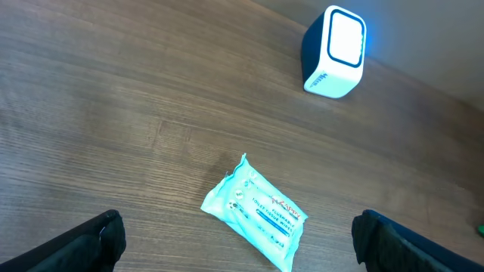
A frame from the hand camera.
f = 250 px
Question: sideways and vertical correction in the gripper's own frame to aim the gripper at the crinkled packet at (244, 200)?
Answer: right: 0.2 cm and down: 11.6 cm

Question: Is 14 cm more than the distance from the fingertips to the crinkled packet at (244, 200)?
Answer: no

